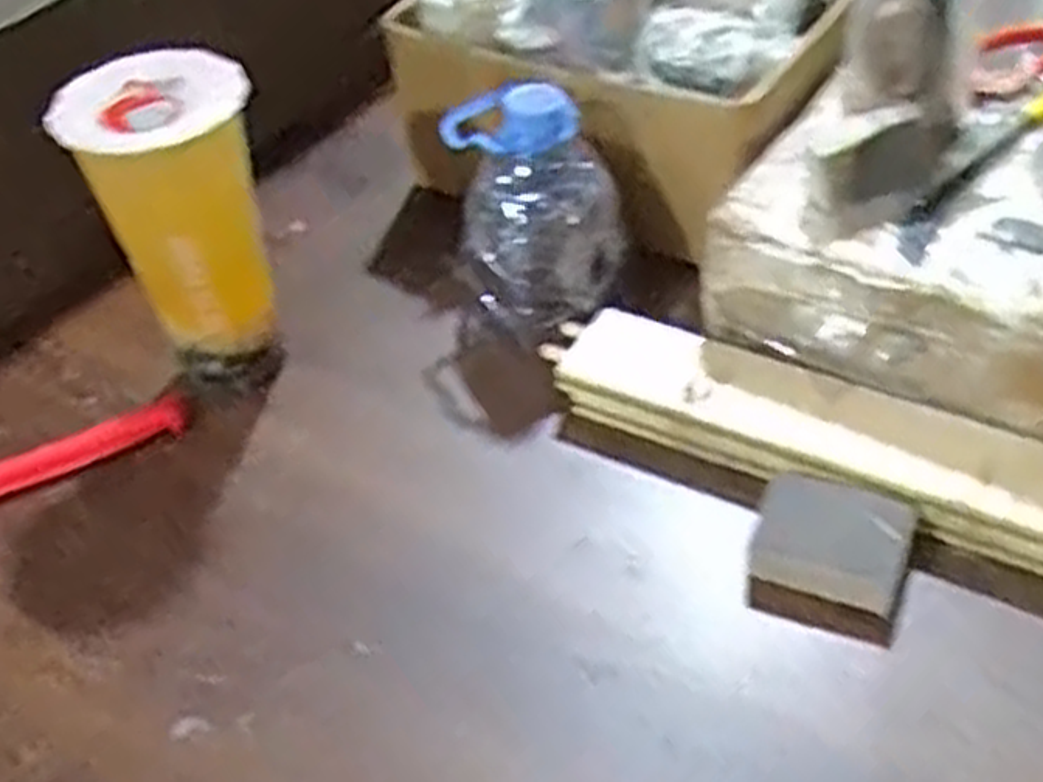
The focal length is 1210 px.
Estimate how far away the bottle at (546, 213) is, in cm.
67.0
